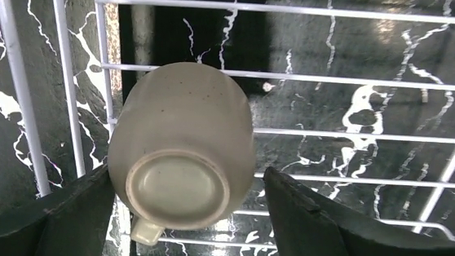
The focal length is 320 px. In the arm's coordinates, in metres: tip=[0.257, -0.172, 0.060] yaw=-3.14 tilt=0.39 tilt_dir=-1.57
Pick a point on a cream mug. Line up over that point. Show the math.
Cream mug: pixel (182, 155)
Where the gripper would land: (191, 173)
Error right in the image ≈ -0.003 m
Error up in the image ≈ 0.030 m
Image right, in the arm's axes = (cos(yaw), sin(yaw)) = (cos(-3.14), sin(-3.14)) = (-1.000, -0.002)
Image up, in the arm's axes = (-sin(yaw), cos(yaw)) = (0.002, -1.000)
Move = error right * image right + error up * image up = -0.003 * (-1.000, -0.002) + 0.030 * (0.002, -1.000) = (0.003, -0.030) m
New position = tip + move = (0.257, -0.172) + (0.003, -0.030) = (0.260, -0.202) m
Length of the move = sqrt(0.003^2 + (-0.030)^2) = 0.030 m
Lined up to begin with (within 0.02 m)? 0.030 >= 0.02, so no
